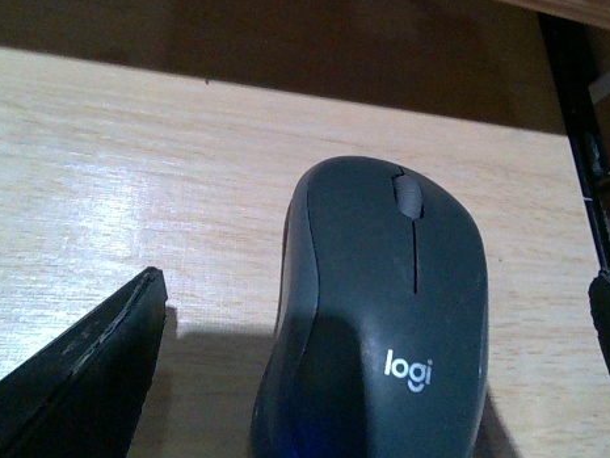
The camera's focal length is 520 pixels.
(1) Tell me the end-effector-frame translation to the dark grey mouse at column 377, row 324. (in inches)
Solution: 0.1 right, then 0.5 down, then 0.2 forward
